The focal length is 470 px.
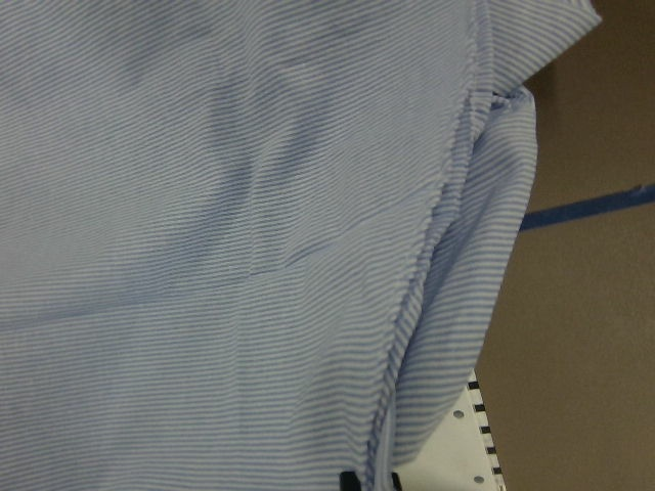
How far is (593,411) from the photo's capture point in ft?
0.913

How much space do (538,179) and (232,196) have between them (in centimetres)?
16.2

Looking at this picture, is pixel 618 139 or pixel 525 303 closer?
pixel 618 139

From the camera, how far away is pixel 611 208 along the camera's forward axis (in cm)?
25.3

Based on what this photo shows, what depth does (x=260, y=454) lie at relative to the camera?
207 mm

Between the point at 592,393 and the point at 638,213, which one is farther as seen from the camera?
the point at 592,393

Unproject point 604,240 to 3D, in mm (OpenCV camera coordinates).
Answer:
(151, -2, 258)

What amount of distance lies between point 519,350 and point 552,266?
0.053m

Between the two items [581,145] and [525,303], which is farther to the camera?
[525,303]

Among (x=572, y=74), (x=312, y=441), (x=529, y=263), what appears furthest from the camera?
(x=529, y=263)

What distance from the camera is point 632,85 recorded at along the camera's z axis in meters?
0.231

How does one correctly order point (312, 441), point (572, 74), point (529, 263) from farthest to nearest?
point (529, 263) → point (572, 74) → point (312, 441)

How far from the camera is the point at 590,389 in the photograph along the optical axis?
276mm

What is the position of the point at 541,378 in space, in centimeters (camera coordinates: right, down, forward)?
(12.6, 8.0, 28.0)

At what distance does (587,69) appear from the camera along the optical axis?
23.1 cm

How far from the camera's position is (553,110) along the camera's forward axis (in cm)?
24.1

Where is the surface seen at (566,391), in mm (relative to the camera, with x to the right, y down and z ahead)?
(140, 87, 279)

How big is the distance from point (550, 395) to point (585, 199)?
0.117 meters

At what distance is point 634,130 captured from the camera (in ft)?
0.783

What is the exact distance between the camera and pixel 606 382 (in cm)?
27.3

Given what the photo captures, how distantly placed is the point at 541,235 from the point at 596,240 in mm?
28

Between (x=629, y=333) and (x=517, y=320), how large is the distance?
61mm

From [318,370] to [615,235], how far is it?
0.181 m
